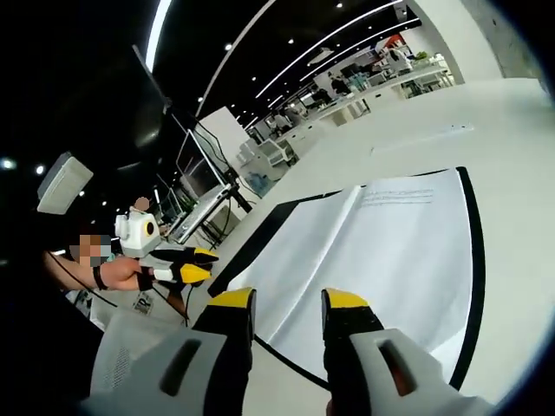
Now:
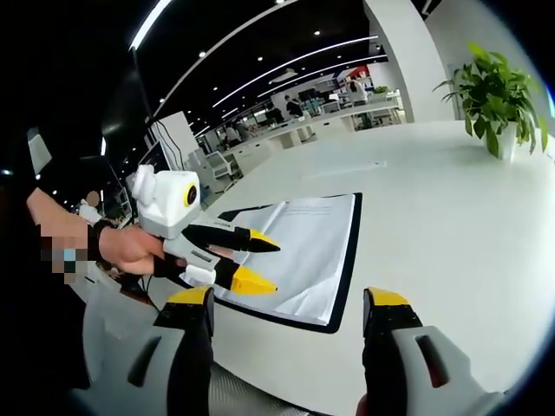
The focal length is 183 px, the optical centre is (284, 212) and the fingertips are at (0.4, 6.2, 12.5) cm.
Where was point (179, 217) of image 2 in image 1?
[144, 244]
